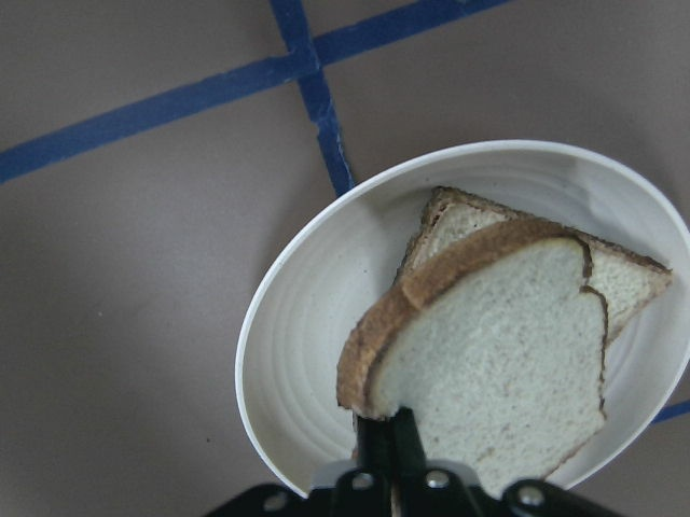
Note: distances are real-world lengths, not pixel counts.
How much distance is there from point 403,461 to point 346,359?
0.164ft

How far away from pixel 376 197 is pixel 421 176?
0.02m

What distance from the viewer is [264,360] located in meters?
0.21

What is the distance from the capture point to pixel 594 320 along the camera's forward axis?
19.1 centimetres

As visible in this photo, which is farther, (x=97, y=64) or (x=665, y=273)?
(x=665, y=273)

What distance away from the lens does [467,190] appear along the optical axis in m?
0.20

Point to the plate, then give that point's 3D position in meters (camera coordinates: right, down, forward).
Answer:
[281,345], at (-0.028, 0.037, 0.214)

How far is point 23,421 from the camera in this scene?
0.23 metres

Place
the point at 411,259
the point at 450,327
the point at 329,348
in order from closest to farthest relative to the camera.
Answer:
the point at 450,327
the point at 411,259
the point at 329,348

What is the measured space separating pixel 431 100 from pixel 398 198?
0.126ft

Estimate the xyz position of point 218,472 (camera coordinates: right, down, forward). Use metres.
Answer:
(-0.067, 0.110, 0.259)

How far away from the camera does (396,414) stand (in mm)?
151

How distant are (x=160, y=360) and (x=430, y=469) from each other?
0.483ft

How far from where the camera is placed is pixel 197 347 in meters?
0.22

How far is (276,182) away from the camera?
0.628 ft

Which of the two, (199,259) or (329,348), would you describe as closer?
(199,259)

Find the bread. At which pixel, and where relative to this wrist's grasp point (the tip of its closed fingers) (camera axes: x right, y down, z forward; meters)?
[496, 345], offset (0.040, -0.027, 0.014)

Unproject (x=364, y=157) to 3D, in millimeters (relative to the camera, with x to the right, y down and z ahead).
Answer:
(7, -38, 191)

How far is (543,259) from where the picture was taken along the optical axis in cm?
17.2
